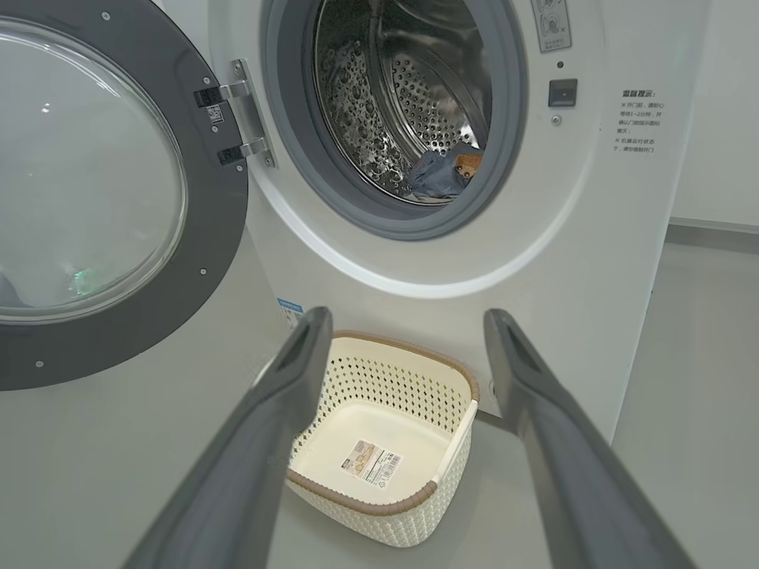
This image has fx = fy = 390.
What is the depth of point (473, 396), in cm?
45.5
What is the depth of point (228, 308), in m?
0.950
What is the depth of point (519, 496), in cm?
48.8
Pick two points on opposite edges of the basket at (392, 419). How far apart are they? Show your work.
Actual span ≈ 23.3 cm
Edge pixels: (350, 528), (420, 347)
Apparent span = √((420 - 350)² + (528 - 347)²) = 194 px
